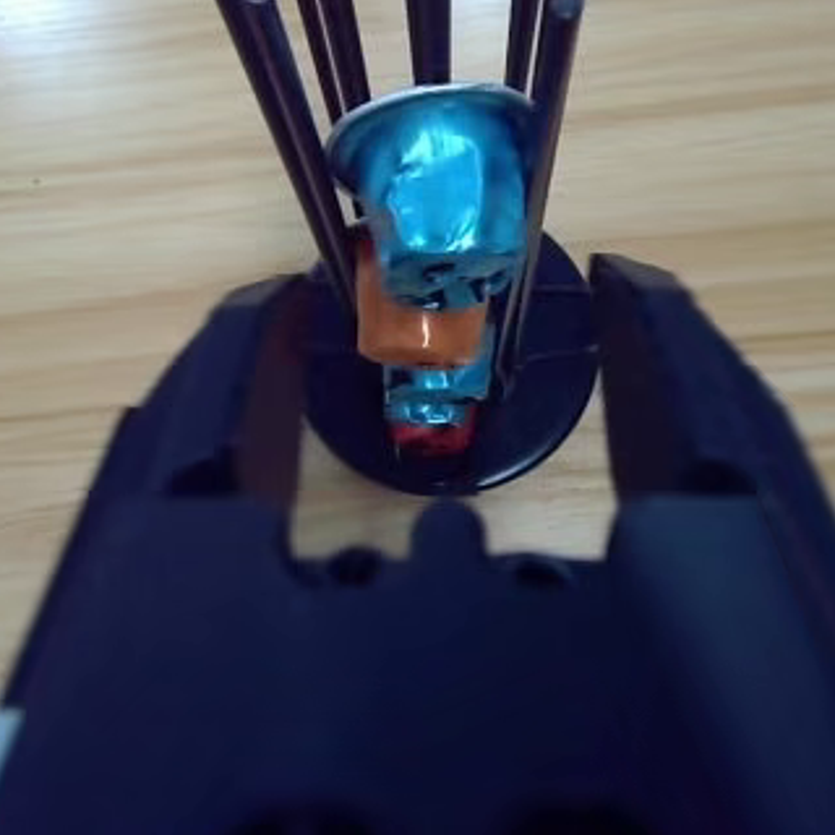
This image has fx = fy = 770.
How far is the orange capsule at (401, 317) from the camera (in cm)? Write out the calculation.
True size ~ 2.6 cm
Endpoints: (357, 291), (474, 359)
Size in the image = sqrt((474 - 357)**2 + (359 - 291)**2) = 135 px
Depth = focal length * true size / size in the image = 770 * 2.6 / 135 = 14.8 cm
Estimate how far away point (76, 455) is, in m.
0.269
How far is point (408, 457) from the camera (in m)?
0.257
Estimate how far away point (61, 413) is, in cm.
27.4
